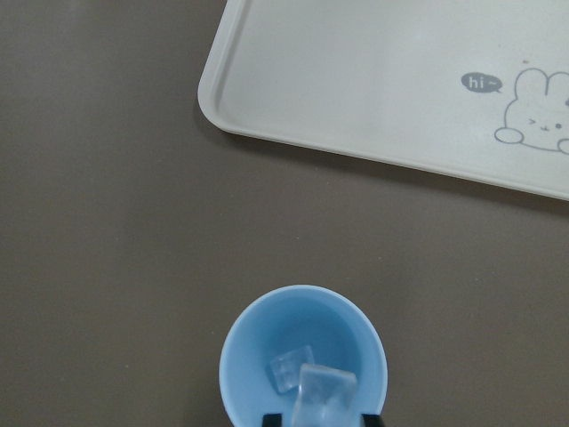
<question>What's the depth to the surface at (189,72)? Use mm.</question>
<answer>roughly 329 millimetres</answer>
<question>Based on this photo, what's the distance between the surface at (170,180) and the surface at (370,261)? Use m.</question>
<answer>roughly 0.157 metres</answer>
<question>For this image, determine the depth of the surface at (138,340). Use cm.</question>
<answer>roughly 28.0 centimetres</answer>
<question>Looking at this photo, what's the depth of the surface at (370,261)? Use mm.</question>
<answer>roughly 277 millimetres</answer>
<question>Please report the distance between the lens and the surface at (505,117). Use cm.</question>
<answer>roughly 29.1 centimetres</answer>
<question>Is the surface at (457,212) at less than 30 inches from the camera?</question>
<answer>yes</answer>
